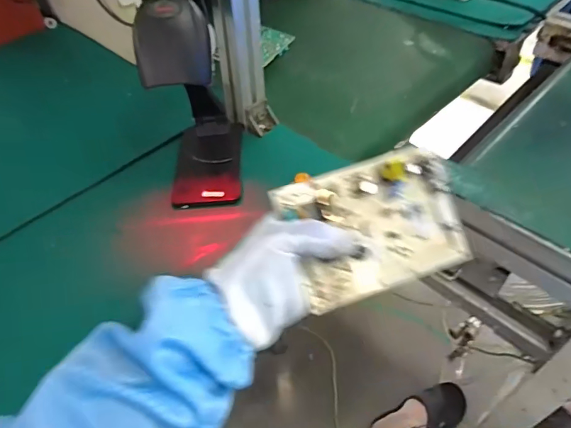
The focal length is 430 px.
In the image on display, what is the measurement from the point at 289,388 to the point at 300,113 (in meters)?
0.827

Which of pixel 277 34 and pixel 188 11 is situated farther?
pixel 277 34

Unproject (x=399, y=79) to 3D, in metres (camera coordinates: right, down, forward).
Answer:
(0.171, -0.202, 0.643)

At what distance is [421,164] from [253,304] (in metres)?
0.173

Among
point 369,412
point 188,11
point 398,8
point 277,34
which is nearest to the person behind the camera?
point 188,11

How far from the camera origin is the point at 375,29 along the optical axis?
74.1cm

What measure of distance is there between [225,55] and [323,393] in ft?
2.846

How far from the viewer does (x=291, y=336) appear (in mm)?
1144

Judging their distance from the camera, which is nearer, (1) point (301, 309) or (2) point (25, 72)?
(1) point (301, 309)

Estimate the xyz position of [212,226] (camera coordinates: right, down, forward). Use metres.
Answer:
(-0.080, 0.013, 0.463)

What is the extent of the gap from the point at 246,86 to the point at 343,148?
149 millimetres

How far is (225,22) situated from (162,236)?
259mm

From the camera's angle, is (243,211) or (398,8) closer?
(243,211)

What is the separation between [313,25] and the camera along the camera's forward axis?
747mm

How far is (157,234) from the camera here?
0.467 meters

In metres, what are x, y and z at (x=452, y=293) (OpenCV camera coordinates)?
(0.210, 0.099, 0.543)

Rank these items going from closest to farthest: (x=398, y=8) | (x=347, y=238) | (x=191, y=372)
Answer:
1. (x=191, y=372)
2. (x=347, y=238)
3. (x=398, y=8)

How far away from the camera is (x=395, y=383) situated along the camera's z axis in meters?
1.083

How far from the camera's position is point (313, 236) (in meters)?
0.301

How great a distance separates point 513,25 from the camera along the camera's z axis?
28.14 inches

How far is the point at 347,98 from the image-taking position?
0.619 metres

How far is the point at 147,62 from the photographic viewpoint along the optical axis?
1.272 ft

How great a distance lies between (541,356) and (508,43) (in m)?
0.486
